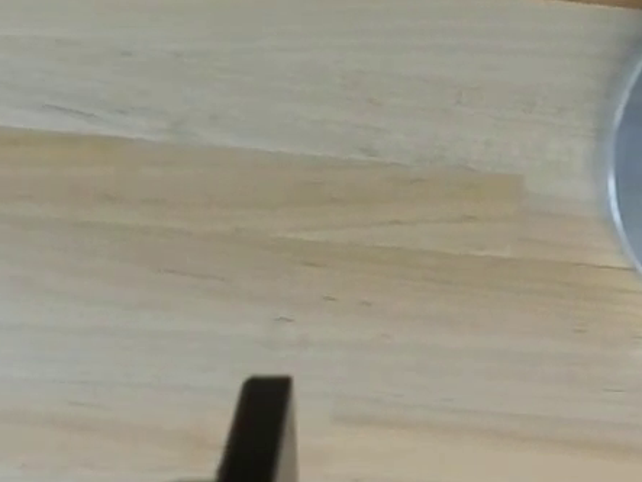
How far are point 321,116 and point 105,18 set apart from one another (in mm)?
88

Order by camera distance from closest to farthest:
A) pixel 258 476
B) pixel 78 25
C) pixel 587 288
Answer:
pixel 258 476, pixel 78 25, pixel 587 288

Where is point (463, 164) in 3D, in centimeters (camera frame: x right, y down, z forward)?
(5.7, -3.0, 42.2)

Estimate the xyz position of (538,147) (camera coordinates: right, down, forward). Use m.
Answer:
(0.087, -0.037, 0.421)

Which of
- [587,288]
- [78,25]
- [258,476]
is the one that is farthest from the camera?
[587,288]

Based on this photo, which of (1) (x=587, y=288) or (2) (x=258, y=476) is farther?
(1) (x=587, y=288)

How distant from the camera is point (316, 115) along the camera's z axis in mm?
416

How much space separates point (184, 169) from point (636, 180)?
0.573 ft

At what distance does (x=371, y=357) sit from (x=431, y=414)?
0.036 m

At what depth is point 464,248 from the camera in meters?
0.429

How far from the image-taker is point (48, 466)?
445 millimetres

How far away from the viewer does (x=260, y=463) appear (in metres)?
0.130

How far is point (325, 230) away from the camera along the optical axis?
1.397 ft

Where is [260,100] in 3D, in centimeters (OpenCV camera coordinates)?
(-2.3, -5.3, 41.4)

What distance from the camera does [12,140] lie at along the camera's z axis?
0.416 meters

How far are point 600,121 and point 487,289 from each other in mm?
81

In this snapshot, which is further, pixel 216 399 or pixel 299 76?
pixel 216 399

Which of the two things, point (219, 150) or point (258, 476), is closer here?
point (258, 476)

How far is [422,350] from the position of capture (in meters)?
0.437

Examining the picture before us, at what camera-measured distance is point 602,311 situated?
1.429 feet

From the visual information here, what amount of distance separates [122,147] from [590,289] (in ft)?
0.644

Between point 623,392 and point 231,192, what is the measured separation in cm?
18.5

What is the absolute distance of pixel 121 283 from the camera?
0.429 metres
